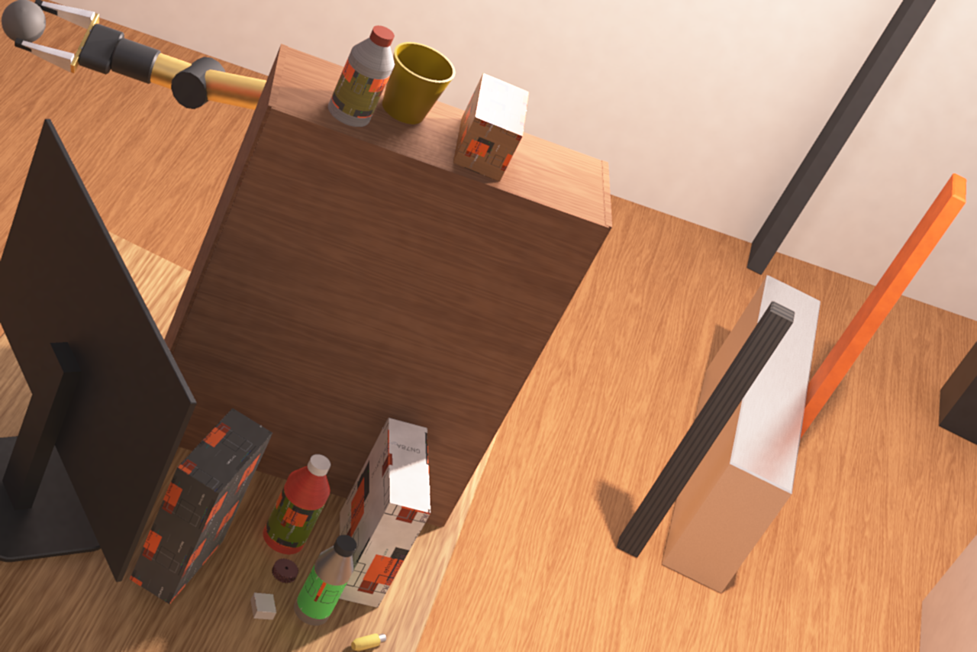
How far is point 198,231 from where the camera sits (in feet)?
15.118

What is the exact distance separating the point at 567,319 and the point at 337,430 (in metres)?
2.211

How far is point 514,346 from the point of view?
2.685 metres

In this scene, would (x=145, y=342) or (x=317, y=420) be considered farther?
(x=317, y=420)

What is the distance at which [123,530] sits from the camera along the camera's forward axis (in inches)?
93.25

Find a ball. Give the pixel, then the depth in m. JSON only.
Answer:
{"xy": [23, 20], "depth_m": 2.842}

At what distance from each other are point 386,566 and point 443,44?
275.9cm

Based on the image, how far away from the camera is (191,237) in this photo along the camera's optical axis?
4583 millimetres

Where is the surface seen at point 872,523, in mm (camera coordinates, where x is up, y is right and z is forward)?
(-508, 988, 4815)

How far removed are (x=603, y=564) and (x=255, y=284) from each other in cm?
186.7

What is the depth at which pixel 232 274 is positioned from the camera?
8.573 feet

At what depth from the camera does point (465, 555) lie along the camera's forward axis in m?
4.129

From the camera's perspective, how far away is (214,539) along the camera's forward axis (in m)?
2.630

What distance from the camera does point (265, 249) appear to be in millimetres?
2585

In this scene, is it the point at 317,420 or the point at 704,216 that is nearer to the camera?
the point at 317,420

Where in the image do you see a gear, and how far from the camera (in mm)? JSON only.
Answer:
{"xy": [285, 570], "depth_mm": 2697}

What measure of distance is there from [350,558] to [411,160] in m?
0.562

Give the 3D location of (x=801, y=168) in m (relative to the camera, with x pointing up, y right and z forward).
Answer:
(0.456, 0.904, 5.409)
